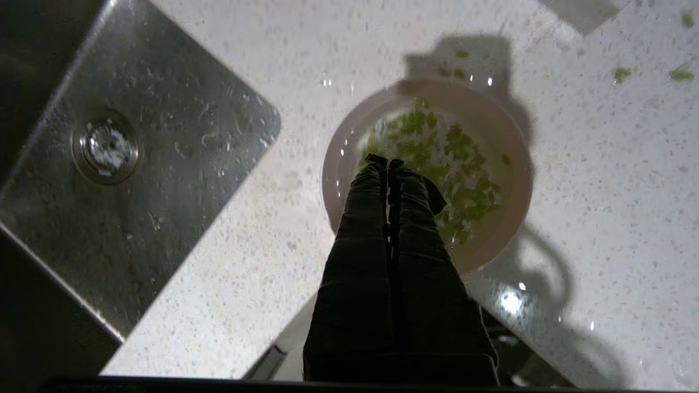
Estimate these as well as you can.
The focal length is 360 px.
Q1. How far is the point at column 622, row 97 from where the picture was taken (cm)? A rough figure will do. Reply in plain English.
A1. From where the picture was taken, the point at column 622, row 97 is about 22 centimeters away.

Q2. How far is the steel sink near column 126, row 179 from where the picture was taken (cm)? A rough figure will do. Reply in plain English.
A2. From where the picture was taken, the steel sink near column 126, row 179 is about 55 centimeters away.

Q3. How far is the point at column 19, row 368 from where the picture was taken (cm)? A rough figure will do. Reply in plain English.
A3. From where the picture was taken, the point at column 19, row 368 is about 62 centimeters away.

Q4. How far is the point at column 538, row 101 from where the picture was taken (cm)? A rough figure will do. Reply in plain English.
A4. From where the picture was taken, the point at column 538, row 101 is about 23 centimeters away.

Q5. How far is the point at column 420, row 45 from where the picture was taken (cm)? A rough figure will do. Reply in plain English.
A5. From where the picture was taken, the point at column 420, row 45 is about 24 centimeters away.

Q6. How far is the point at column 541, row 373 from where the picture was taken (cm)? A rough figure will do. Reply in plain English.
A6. From where the picture was taken, the point at column 541, row 373 is about 26 centimeters away.

